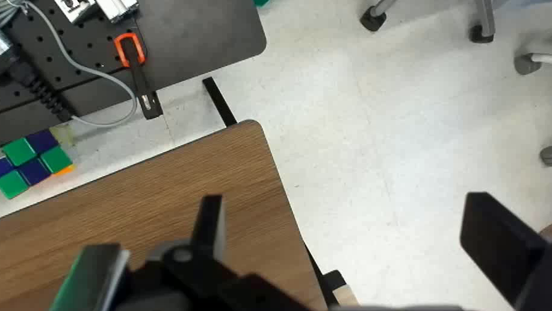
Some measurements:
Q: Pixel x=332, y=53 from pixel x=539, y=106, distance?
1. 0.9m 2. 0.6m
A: 1. 0.9m
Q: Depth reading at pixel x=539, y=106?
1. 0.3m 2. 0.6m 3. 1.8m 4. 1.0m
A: 3. 1.8m
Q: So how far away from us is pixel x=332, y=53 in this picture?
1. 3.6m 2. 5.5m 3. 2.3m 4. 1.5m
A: 4. 1.5m
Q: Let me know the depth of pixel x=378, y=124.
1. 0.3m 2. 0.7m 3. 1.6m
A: 3. 1.6m
